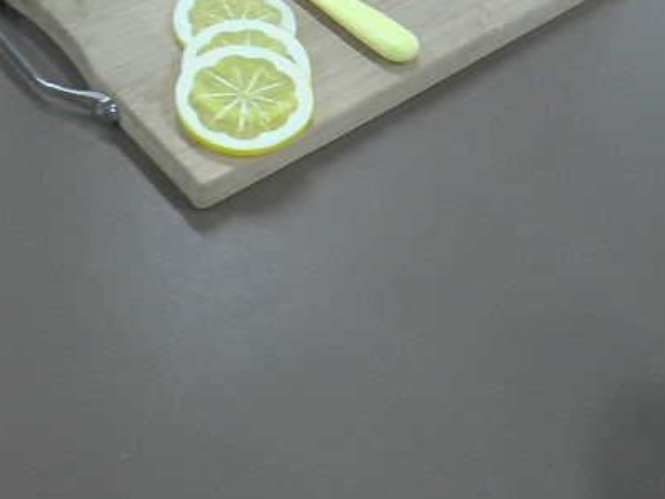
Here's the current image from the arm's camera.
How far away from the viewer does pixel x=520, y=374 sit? 30.2 cm.
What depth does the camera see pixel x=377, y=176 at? 35.4 cm.
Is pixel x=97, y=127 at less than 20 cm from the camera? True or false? False.
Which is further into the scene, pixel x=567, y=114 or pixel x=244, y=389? Pixel x=567, y=114.
